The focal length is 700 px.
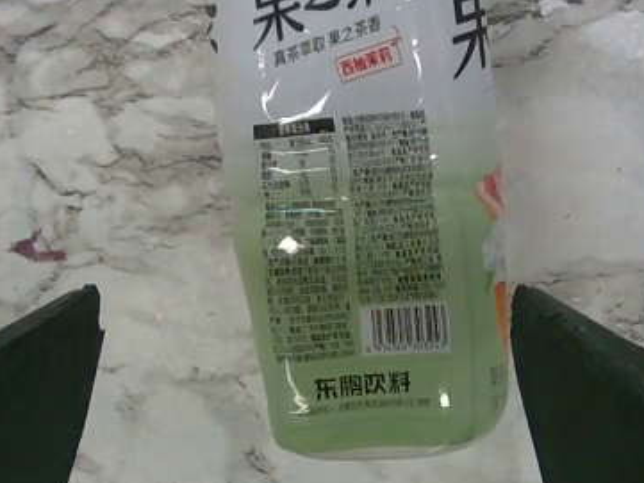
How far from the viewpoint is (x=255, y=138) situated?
0.642 ft

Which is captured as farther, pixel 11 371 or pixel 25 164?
pixel 25 164

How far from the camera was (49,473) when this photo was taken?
12.5 centimetres

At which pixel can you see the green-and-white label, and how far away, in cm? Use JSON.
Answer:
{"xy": [359, 139], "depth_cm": 18.9}

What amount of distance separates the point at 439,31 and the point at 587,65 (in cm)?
8.5

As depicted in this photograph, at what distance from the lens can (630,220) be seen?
24.9cm

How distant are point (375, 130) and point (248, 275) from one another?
56 mm

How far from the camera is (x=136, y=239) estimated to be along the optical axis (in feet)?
0.967

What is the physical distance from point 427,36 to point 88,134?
16.5 centimetres

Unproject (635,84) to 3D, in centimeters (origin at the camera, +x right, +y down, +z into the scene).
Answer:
(10.9, -5.5, 23.9)

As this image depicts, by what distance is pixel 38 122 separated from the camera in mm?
294

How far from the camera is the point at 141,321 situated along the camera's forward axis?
30.2 cm

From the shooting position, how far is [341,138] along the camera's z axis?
190mm

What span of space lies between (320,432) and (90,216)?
15.1 centimetres

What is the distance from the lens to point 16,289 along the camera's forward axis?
1.028ft

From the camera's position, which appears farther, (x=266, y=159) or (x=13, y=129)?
(x=13, y=129)

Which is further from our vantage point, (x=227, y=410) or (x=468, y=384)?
(x=227, y=410)

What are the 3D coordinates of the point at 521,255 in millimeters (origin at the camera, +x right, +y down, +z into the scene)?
(74, 5, 260)
